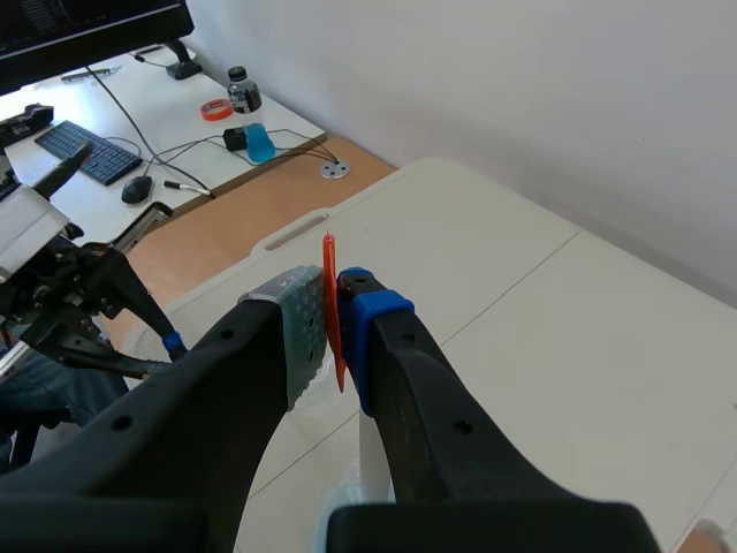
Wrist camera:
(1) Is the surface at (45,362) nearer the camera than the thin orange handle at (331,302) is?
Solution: no
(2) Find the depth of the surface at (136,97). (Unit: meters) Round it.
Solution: 1.45
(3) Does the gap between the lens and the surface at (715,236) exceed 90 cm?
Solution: no
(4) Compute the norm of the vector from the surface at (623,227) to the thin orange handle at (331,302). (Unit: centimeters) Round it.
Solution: 70
